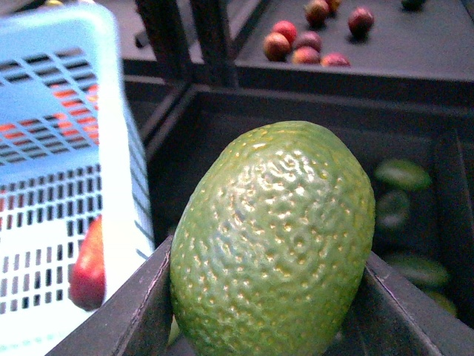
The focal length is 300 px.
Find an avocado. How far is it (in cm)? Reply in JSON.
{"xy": [274, 216], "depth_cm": 6.9}
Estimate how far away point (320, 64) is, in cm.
74.2
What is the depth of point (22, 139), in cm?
36.5
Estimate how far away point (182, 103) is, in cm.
75.9
